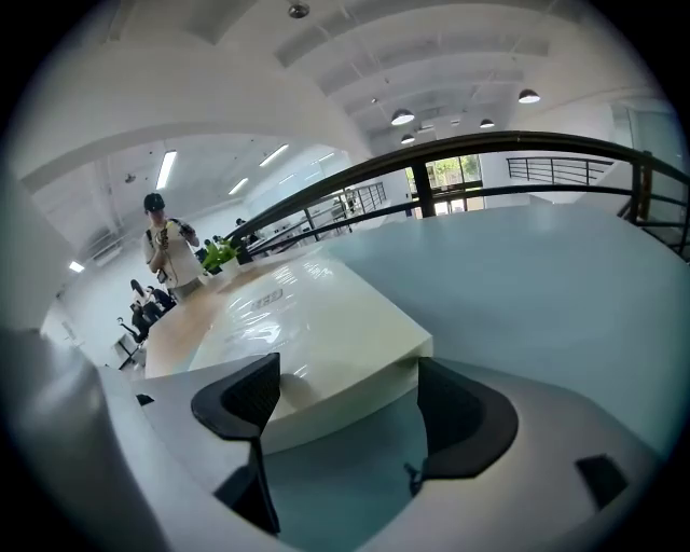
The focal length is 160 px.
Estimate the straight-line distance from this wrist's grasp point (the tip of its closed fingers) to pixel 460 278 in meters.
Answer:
0.208

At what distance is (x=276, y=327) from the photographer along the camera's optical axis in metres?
0.134

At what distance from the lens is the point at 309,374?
9.6 centimetres

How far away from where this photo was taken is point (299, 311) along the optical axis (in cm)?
14.1

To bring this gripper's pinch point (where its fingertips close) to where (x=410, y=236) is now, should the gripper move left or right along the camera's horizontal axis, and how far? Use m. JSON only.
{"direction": "right", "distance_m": 0.175}

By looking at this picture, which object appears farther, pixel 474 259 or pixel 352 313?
pixel 474 259

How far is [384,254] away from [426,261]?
10.8 centimetres

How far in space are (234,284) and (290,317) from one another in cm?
65.7

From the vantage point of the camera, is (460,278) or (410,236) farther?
(410,236)

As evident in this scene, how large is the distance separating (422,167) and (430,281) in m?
0.517

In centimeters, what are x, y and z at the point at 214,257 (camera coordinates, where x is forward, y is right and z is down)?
(66.0, -64.7, -10.1)

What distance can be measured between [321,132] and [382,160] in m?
3.150

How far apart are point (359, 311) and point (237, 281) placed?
715 mm

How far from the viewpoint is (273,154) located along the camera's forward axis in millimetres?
3561

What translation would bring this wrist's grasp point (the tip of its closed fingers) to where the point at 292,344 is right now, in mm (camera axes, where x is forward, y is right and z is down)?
(10, -34, -2)

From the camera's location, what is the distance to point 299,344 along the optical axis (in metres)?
0.115

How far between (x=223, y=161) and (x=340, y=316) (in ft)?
18.727

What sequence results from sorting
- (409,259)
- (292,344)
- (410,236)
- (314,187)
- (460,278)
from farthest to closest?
(314,187)
(410,236)
(409,259)
(460,278)
(292,344)

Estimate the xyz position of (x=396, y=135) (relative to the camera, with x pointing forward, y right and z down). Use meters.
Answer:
(3.834, 1.479, -4.270)

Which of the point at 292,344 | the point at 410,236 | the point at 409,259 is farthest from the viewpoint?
the point at 410,236

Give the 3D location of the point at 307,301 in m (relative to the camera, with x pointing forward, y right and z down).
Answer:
(0.147, -0.036, 0.022)

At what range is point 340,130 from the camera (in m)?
3.027

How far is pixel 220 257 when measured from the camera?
67.1 cm

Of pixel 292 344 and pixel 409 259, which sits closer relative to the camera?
pixel 292 344

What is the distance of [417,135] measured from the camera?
3681 mm

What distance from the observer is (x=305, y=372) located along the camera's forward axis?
0.322 feet
